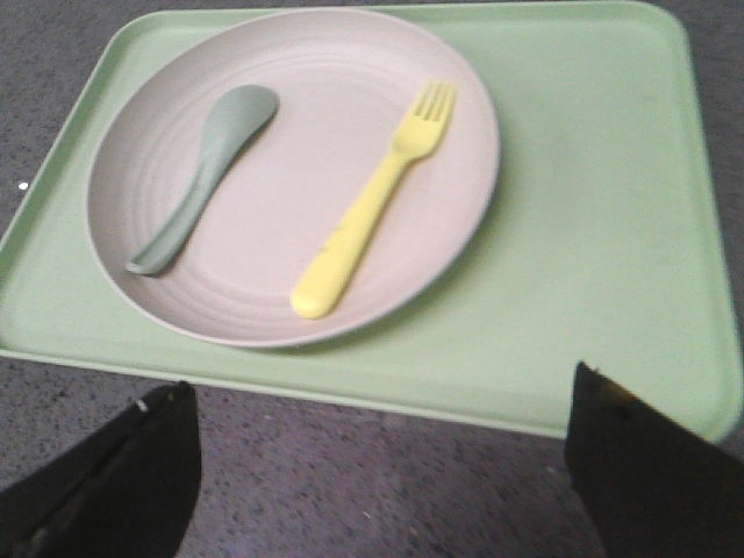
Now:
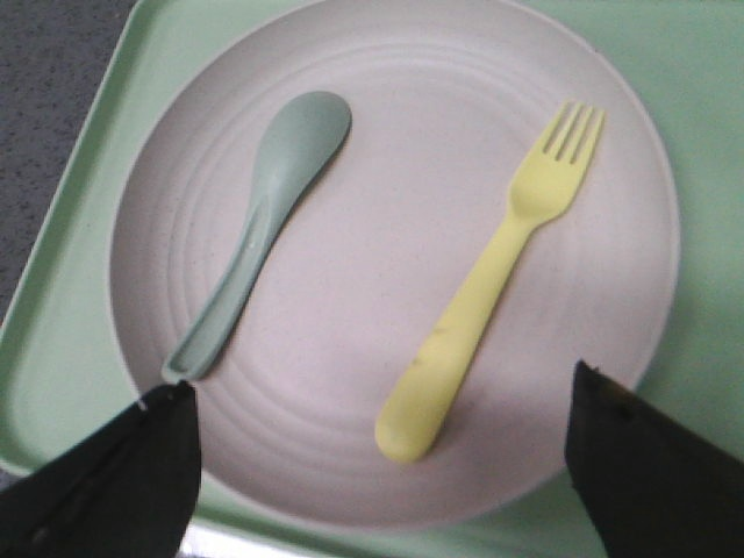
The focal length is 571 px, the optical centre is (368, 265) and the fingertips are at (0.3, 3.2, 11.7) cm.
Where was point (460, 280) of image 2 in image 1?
[356, 200]
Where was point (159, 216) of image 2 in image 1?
[128, 169]
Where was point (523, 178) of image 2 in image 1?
[401, 132]
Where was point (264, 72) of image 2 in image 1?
[212, 72]
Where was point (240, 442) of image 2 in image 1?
[186, 314]
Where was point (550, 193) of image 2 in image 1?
[419, 140]
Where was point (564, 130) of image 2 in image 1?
[429, 99]
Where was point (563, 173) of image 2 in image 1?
[428, 127]
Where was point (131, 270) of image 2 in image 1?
[105, 206]
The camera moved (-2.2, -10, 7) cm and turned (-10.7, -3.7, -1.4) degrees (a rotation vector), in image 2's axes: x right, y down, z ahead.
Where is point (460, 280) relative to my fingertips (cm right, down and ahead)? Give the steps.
Match in image 1: (356, 200)
Lens distortion: small
Without the rotation = (356, 200) rotated by (10.7, 3.7, 1.4) degrees = (396, 88)
Parallax in y = 88 - 280 = -192 px
Pixels from centre = 88 - 265 = -177 px
Depth = (focal length * move down - pixels from centre * move ahead) / parallax = (571 * (-10) - (-177) * 7) / (-192) = (-5710 - (-1239)) / (-192) = -4471 / (-192) = 23.3 cm
Right of the camera = (x - centre x) * depth / focal length = (460 - 368) * 23.3 / 571 = 3.8 cm
Down from the camera = (y - centre y) * depth / focal length = (280 - 265) * 23.3 / 571 = 0.6 cm
From the fingertips = (right, down, depth) - fingertips = (3.8, 0.6, 23.3) - (0.3, 3.2, 11.7) = (3.5, -2.6, 11.6) cm
Would the fingertips close on that exact spot? no
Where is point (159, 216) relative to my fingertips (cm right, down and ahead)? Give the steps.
Match in image 1: (128, 169)
Lens distortion: small
Without the rotation = (128, 169) rotated by (10.7, 3.7, 1.4) degrees = (163, 53)
Parallax in y = 53 - 216 = -163 px
Pixels from centre = 53 - 265 = -212 px
Depth = (focal length * move down - pixels from centre * move ahead) / parallax = (571 * (-10) - (-212) * 7) / (-163) = (-5710 - (-1484)) / (-163) = -4226 / (-163) = 25.9 cm
Right of the camera = (x - centre x) * depth / focal length = (159 - 368) * 25.9 / 571 = -9.5 cm
Down from the camera = (y - centre y) * depth / focal length = (216 - 265) * 25.9 / 571 = -2.2 cm
From the fingertips = (right, down, depth) - fingertips = (-9.5, -2.2, 25.9) - (0.3, 3.2, 11.7) = (-9.8, -5.4, 14.2) cm
Would the fingertips close on that exact spot? no
